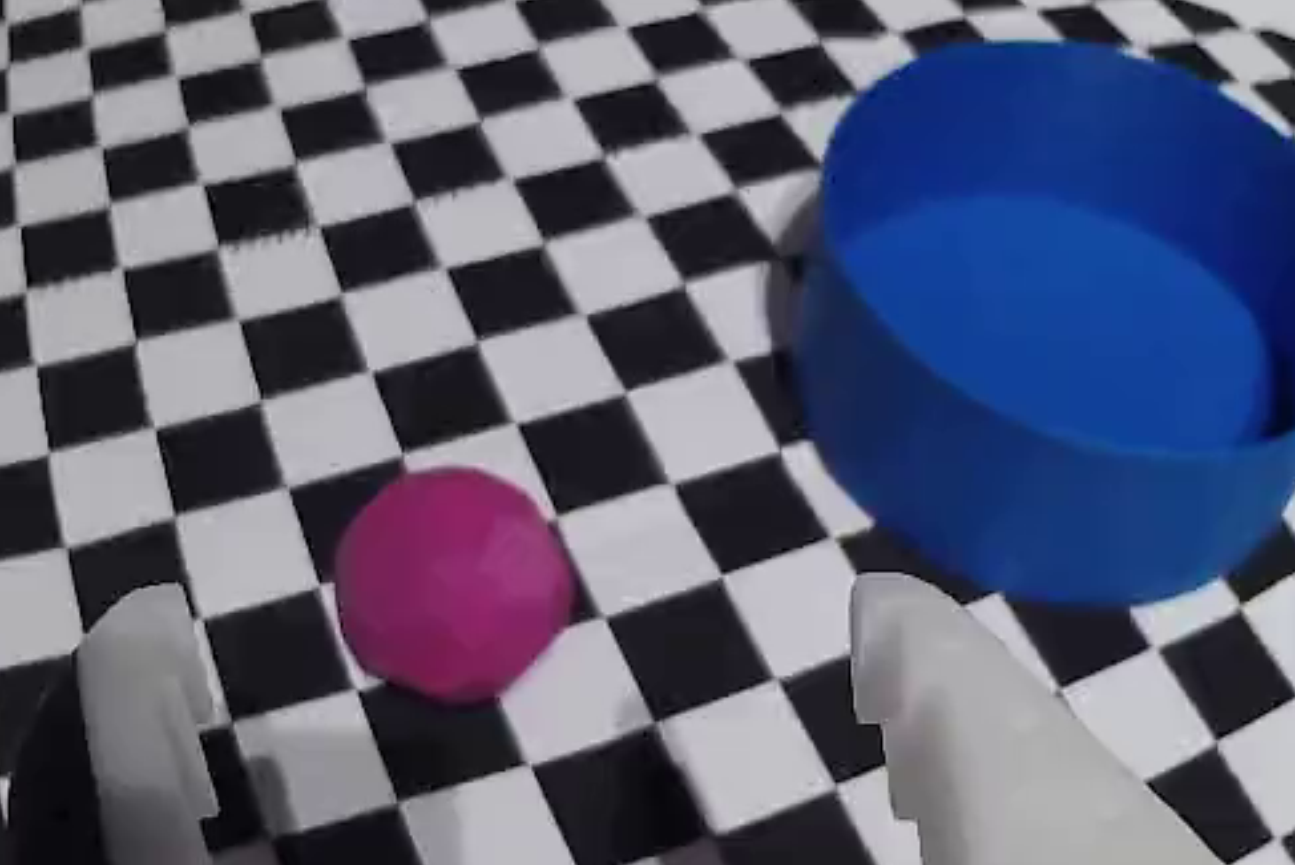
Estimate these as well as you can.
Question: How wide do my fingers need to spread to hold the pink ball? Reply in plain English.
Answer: Approximately 3.4 cm.

